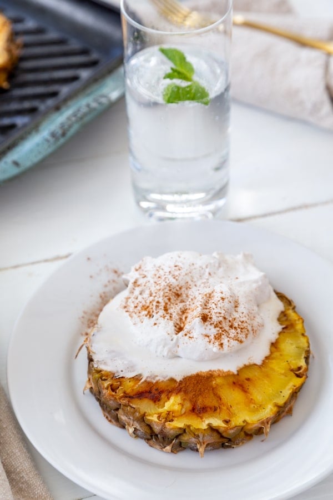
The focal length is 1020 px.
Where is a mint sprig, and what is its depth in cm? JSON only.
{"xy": [184, 75], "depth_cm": 61.6}
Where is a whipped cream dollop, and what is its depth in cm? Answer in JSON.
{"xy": [188, 316], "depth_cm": 54.6}
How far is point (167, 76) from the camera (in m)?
0.61
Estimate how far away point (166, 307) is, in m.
0.55
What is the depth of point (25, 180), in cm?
72.2
